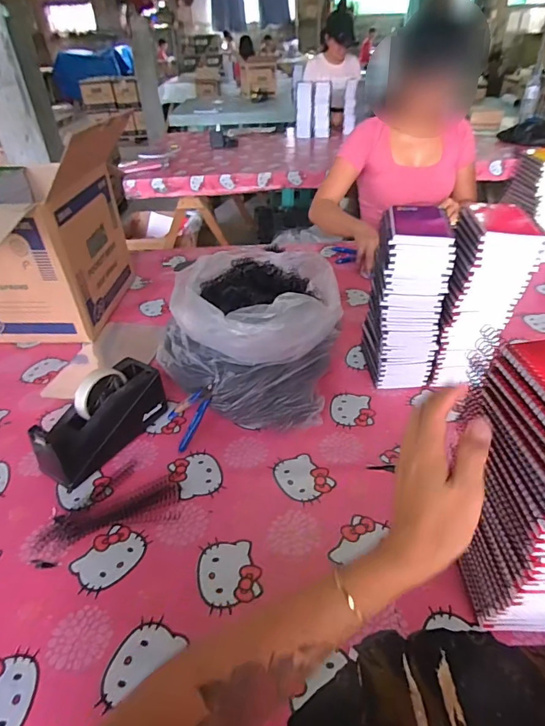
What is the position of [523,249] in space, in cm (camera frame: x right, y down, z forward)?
(35.5, -16.0, 61.0)

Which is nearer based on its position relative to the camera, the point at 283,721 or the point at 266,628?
the point at 266,628

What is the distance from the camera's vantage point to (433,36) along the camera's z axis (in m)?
1.162

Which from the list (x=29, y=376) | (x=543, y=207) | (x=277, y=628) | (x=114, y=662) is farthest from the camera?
(x=543, y=207)

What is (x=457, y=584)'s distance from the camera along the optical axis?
500 millimetres

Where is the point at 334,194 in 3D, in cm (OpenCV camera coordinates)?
(19.3, -52.2, 134.2)

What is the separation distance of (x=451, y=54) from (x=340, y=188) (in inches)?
17.56

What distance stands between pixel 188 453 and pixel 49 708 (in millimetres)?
335

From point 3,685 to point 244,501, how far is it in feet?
1.053

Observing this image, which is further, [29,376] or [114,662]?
[29,376]

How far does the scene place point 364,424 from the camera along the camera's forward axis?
72.2 cm

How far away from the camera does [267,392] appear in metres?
0.703

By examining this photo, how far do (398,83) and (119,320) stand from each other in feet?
3.344

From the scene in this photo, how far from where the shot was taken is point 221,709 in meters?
0.296

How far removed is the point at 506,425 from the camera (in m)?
0.386

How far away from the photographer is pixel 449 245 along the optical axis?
61.1cm

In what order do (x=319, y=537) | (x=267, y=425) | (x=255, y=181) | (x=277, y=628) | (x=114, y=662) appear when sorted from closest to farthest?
(x=277, y=628)
(x=114, y=662)
(x=319, y=537)
(x=267, y=425)
(x=255, y=181)

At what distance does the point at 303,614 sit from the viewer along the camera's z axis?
327mm

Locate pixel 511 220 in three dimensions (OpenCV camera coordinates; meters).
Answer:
(0.351, -0.209, 0.636)

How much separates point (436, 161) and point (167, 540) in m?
1.315

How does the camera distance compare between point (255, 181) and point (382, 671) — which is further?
point (255, 181)

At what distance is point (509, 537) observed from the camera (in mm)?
403

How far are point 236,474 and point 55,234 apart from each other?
0.570 metres
